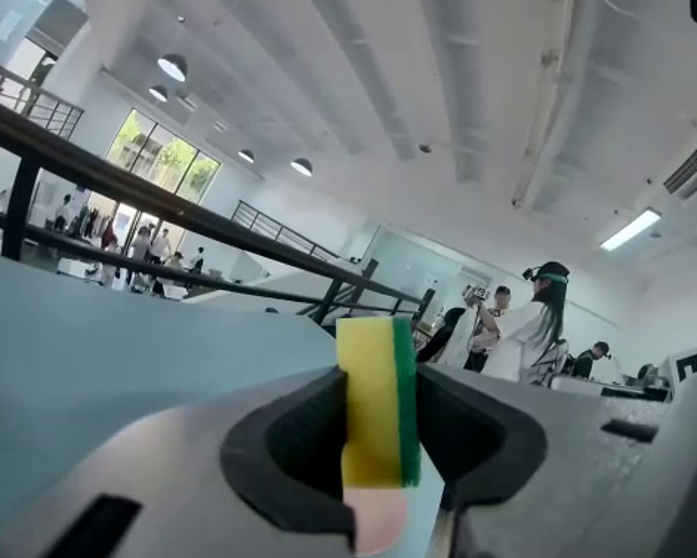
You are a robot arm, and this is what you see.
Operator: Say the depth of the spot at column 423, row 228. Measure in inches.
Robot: 168.4 inches from the camera.
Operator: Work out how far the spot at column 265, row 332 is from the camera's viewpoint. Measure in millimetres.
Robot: Its depth is about 770 millimetres.
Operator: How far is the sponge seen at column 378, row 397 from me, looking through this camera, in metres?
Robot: Estimated at 0.098 metres.
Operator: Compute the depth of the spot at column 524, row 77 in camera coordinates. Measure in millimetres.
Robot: The camera is 1401 millimetres from the spot at column 524, row 77.
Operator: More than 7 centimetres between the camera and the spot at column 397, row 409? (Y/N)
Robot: Y
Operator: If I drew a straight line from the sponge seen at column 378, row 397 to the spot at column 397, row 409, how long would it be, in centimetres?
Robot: I'd say 1.0 centimetres.
